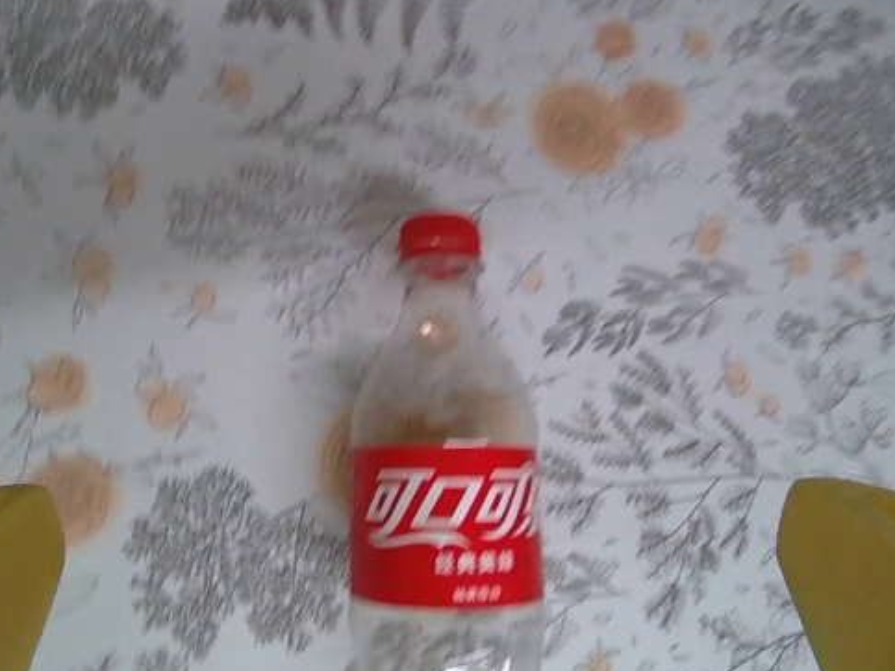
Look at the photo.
**Question:** How far the fingers are from the red label at 445,518, in mm? Just the number.
**Answer:** 123

**Question:** What distance is the Coca-Cola bottle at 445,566 from the robot's fingertips, in mm? Just the number.
**Answer:** 124

